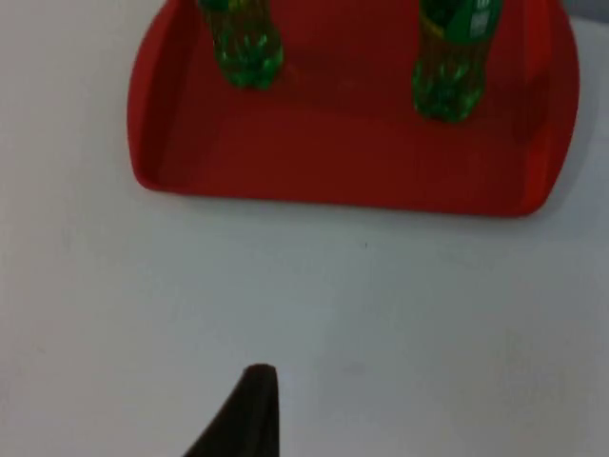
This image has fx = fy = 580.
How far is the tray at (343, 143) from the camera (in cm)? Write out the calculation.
True span ≈ 38.2 cm
Opposite edges: (127, 108), (577, 108)
Span in the image = 577 - 127 = 450 px
Distance from the camera = focal length × true span / span in the image = 580 × 38.2 / 450 = 49.2 cm
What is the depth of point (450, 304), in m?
0.444
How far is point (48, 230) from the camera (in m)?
0.522
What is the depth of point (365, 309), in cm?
45.0
